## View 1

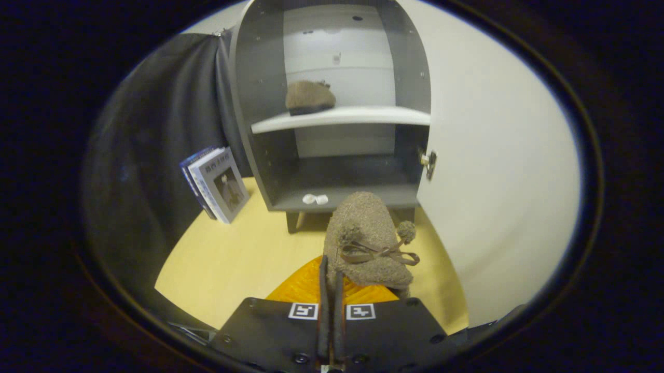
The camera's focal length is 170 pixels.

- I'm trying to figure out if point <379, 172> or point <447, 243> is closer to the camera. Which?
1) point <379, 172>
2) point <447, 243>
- 2
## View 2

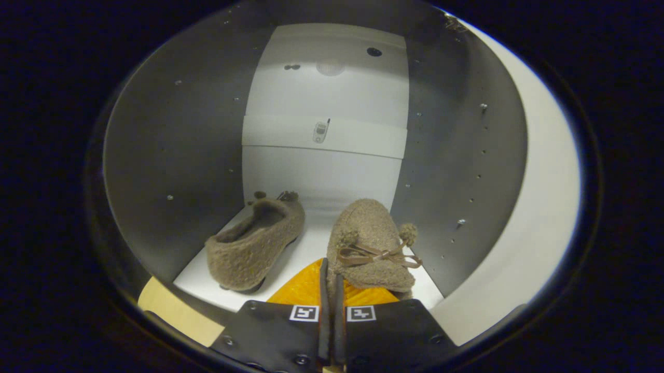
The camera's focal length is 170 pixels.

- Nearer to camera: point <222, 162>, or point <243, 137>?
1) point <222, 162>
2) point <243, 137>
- 1
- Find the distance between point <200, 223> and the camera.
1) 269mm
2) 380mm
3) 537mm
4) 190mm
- 4
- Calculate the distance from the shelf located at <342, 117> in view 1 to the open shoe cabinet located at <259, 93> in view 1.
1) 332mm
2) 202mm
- 2
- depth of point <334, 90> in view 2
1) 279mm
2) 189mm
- 1
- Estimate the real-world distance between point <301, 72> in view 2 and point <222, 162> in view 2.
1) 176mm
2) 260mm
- 2
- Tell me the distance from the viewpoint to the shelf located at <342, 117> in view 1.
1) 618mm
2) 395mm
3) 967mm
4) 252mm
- 4
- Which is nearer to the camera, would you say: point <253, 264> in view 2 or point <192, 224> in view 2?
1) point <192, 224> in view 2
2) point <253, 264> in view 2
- 2
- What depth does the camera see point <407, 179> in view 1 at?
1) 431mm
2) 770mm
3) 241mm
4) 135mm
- 1
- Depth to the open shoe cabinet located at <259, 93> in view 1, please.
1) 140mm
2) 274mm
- 2
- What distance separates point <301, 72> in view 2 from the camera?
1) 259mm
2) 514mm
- 1
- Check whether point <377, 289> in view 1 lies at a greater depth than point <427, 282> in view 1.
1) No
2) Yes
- 1
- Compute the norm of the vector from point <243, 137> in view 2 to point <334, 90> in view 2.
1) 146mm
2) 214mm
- 2
